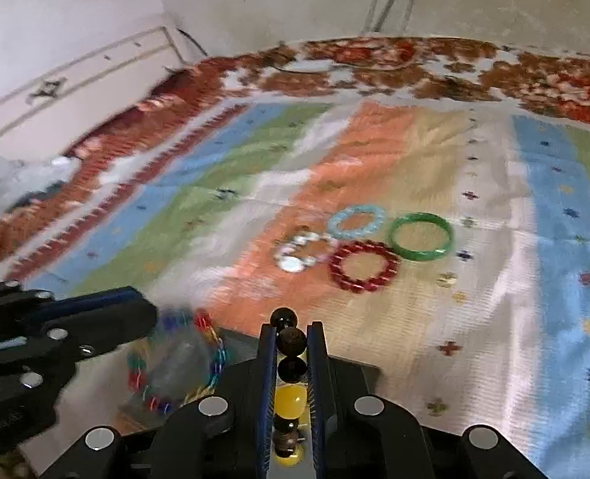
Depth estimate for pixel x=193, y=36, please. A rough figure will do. The depth is 124 cm.
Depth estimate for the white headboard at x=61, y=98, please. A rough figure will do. The depth is 87 cm.
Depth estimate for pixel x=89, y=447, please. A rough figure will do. The depth is 6 cm.
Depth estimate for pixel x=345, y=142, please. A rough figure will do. The depth is 60 cm.
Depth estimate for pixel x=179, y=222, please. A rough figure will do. The depth is 48 cm.
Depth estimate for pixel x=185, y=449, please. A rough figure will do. The depth is 6 cm.
